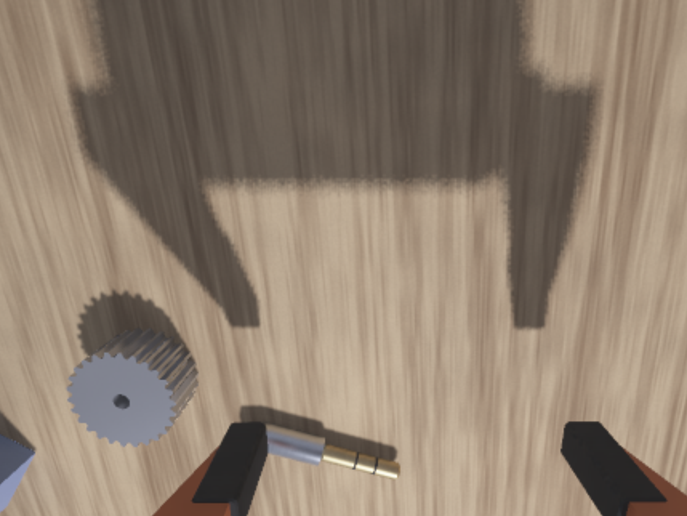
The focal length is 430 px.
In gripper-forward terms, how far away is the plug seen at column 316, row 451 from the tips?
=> about 2.6 cm
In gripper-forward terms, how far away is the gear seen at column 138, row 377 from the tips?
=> about 1.6 cm
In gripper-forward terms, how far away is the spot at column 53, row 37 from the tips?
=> about 3.4 cm
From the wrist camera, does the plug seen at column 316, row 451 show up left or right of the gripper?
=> left
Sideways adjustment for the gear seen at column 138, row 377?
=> left 8.5 cm
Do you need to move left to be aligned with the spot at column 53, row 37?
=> yes
